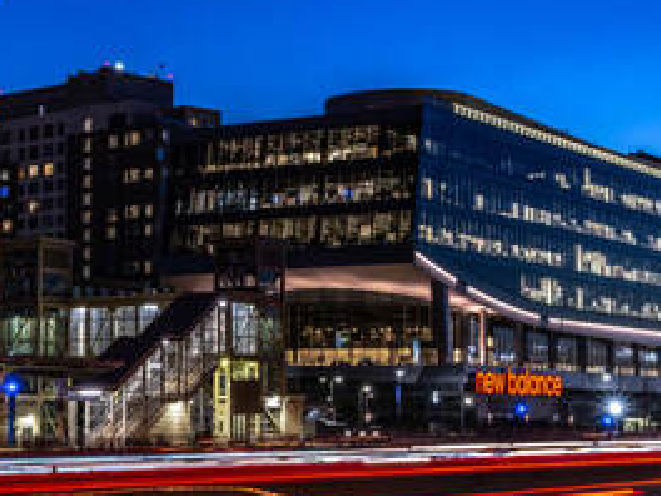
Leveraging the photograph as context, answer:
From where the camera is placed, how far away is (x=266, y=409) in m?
77.3

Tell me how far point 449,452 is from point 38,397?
20460 mm

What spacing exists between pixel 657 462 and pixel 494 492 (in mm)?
17088

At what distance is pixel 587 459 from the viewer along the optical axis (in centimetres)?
5150

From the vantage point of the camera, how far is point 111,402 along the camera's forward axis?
240 ft

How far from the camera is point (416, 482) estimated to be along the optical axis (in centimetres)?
3434

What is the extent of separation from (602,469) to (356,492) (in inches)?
605

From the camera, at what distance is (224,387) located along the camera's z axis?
76.3m

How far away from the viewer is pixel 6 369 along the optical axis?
205 ft

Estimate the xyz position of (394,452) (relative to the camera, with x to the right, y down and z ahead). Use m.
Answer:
(2.48, 8.04, 60.07)

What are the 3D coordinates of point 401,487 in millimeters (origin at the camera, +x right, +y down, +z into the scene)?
(1543, 5231, 33368)

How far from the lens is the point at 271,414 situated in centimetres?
7840

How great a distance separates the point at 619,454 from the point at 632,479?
16.3m

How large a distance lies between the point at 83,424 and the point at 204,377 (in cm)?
647

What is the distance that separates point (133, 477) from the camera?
3482 cm

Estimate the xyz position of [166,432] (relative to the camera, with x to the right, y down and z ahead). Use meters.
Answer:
(-8.15, 9.16, 74.91)

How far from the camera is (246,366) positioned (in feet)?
255
